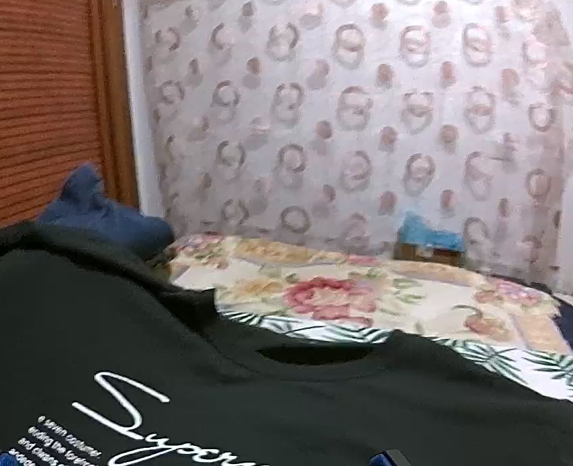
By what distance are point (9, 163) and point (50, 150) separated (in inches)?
6.61

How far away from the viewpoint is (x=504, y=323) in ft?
3.44

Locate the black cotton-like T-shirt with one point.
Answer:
(263, 414)

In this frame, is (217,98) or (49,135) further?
(217,98)

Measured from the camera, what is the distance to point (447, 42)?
1819 mm

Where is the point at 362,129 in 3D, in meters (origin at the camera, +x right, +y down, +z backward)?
(0.386, -0.517, -2.045)

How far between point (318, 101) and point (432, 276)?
3.652ft

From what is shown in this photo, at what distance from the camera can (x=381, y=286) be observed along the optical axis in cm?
122.6

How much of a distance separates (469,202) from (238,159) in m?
1.20

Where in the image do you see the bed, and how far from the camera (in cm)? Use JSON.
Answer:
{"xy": [364, 293], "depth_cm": 116.3}

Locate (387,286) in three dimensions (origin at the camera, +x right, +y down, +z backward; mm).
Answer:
(299, 143, -1228)

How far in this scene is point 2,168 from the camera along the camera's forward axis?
3.216 feet

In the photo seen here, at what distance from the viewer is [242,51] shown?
6.940ft

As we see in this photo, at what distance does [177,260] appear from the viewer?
131.1cm

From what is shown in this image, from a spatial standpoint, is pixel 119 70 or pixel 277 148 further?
pixel 277 148

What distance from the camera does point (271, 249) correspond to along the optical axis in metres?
1.49

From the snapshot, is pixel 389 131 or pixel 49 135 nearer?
pixel 49 135

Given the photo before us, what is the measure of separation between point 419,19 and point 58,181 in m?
1.77

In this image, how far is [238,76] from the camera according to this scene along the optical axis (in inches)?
84.69
